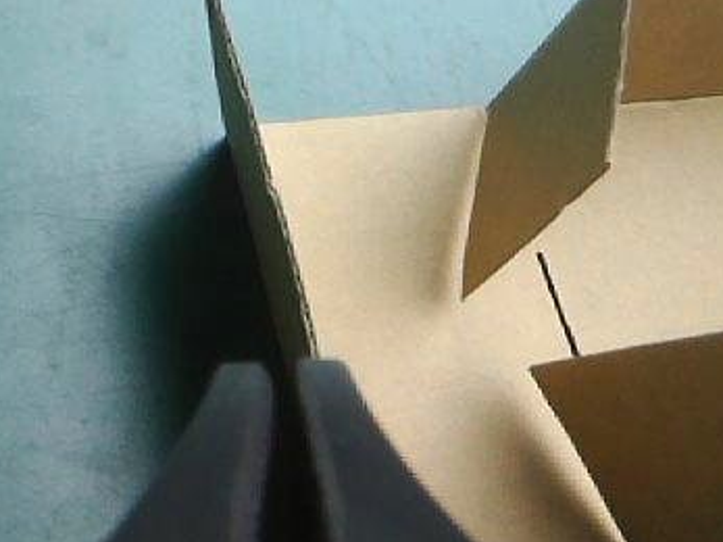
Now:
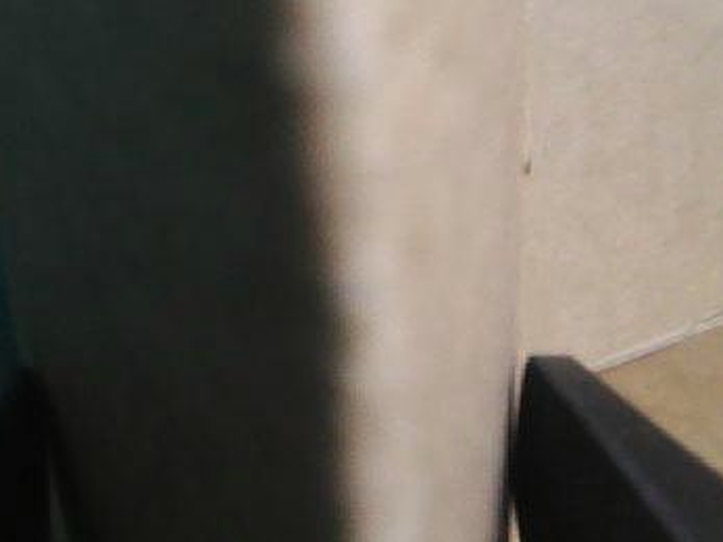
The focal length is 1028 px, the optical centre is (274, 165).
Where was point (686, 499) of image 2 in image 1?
on the gripper
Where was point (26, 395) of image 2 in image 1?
on the gripper
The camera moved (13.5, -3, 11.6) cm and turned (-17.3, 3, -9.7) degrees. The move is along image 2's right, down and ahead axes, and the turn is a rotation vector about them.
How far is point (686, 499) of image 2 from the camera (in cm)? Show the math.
Same point in image 1: it moves with the camera, so can't triangulate
Depth by eye ~ 8.5 cm
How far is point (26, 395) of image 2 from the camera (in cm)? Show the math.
Same point in image 1: it moves with the camera, so can't triangulate
Depth by eye ~ 10.9 cm
